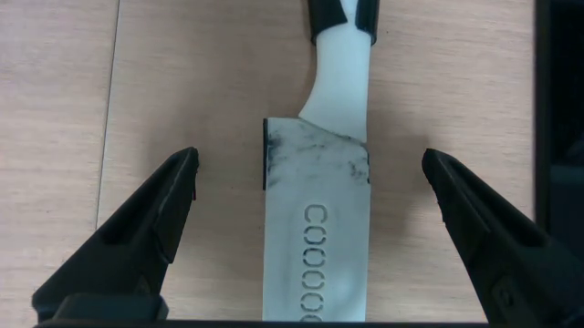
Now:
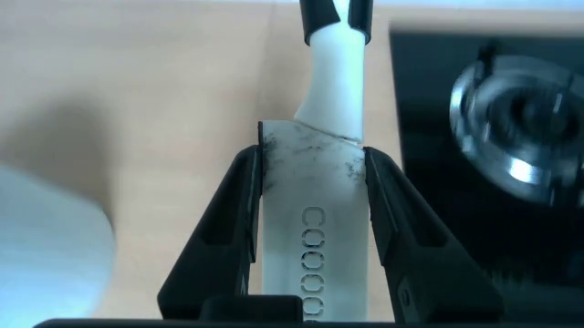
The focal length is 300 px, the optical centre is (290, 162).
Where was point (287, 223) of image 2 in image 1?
moved
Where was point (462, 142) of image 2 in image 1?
out of view
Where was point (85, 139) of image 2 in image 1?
out of view
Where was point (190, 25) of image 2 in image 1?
out of view
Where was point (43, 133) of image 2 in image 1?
out of view
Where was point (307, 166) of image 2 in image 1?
moved
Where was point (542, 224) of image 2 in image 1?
out of view
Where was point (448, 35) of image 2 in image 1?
out of view
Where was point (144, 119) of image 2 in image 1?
out of view
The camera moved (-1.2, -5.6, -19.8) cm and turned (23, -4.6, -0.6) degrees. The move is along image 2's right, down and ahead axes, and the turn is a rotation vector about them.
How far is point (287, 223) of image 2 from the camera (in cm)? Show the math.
In image 1: it moved, so can't triangulate
Depth ≈ 12.2 cm
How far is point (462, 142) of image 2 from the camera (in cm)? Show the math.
In image 1: out of view, so can't triangulate
Depth ≈ 40.1 cm
